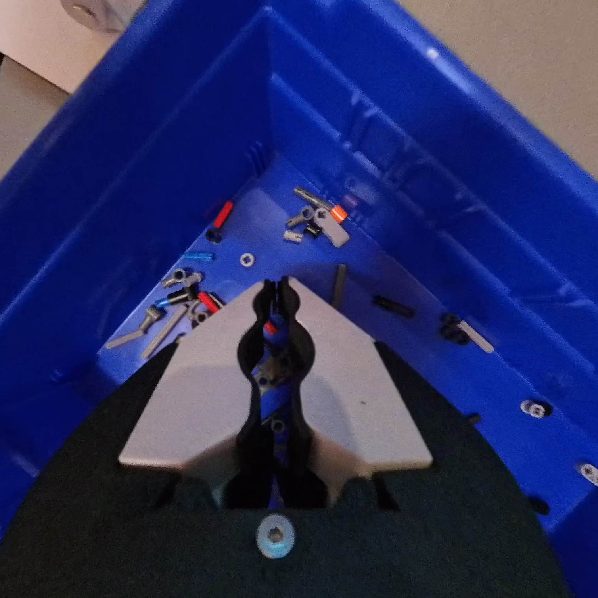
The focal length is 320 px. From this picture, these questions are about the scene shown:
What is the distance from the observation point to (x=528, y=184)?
0.302 ft

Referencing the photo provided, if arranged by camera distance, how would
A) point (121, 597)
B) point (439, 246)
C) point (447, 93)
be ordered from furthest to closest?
point (439, 246), point (447, 93), point (121, 597)

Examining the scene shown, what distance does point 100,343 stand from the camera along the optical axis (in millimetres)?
173

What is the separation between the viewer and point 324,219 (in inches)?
6.88

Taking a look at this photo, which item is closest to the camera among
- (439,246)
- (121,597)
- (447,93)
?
(121,597)

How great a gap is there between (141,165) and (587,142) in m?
0.228

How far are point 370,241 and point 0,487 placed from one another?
0.203 m

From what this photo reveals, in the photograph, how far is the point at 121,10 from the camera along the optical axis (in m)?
0.175

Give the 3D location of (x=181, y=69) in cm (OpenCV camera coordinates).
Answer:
(-3.6, -6.9, 9.8)

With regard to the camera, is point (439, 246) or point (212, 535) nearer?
point (212, 535)

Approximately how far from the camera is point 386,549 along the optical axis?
0.047 m

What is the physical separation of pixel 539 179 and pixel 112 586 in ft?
0.401

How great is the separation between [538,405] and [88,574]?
0.705ft

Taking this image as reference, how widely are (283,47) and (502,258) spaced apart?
10.8 cm

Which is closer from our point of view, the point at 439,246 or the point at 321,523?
the point at 321,523

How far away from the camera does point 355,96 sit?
10.8cm

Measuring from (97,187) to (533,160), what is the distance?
0.126m

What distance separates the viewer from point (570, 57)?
18.8 cm

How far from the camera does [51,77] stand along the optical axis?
17.7cm

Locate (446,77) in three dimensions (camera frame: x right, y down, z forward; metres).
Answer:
(0.036, -0.054, 0.084)

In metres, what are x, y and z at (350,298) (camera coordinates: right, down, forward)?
(0.028, 0.000, 0.183)

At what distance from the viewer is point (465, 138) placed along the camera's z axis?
0.310 ft
